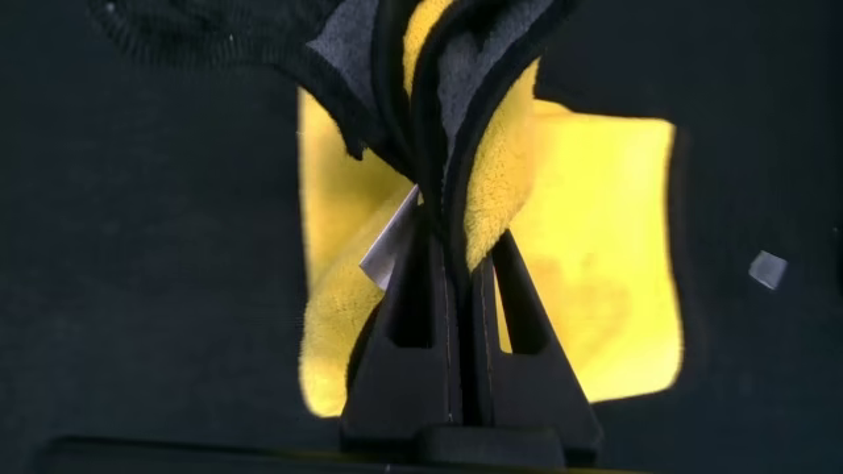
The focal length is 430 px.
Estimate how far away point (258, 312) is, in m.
0.18
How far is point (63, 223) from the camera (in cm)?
17.6
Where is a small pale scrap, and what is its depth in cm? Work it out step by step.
Position in the image: (768, 267)
Edges: (753, 262), (781, 276)
Apparent span = sqrt((781 - 753)**2 + (276 - 262)**2) = 31 px
Actual span ~ 1.7 cm
Depth = focal length * actual span / apparent span = 430 * 1.7 / 31 = 23.6 cm
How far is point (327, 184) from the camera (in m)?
0.19
